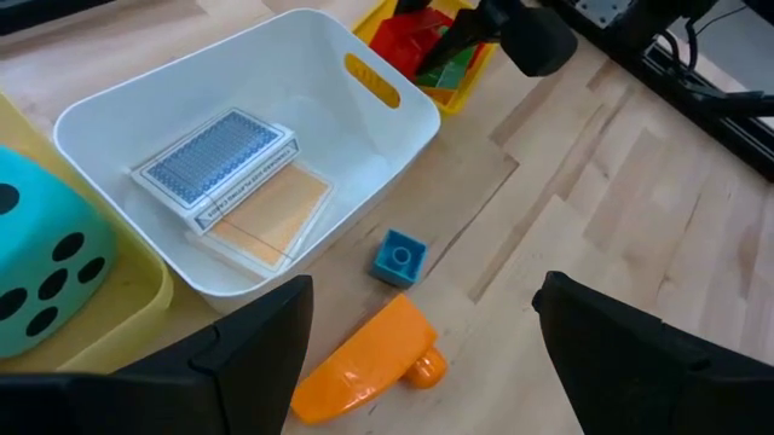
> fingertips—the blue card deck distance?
19.6 centimeters
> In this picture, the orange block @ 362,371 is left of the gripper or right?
left
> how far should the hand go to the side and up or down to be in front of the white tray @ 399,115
0.4 centimeters to the left, then 2.9 centimeters up
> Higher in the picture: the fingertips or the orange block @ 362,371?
the fingertips
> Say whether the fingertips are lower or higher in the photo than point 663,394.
higher
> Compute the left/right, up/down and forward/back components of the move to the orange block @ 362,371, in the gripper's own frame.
2.7 centimeters to the left, then 10.7 centimeters down, then 9.0 centimeters forward
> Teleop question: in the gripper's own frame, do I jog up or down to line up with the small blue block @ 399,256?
down
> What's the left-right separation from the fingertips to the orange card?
8.7 centimeters to the left
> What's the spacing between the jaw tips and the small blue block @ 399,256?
17.9 centimeters
